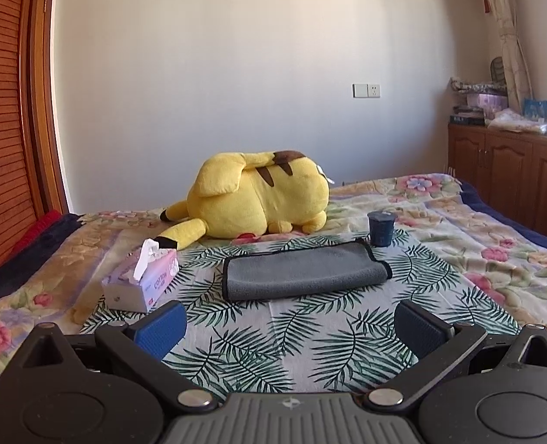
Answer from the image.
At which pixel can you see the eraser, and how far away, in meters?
not in this picture
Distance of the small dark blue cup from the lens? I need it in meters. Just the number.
0.660
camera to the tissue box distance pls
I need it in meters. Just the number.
0.485
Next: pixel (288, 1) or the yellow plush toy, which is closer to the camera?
yellow plush toy
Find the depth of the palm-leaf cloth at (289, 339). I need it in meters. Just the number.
0.414
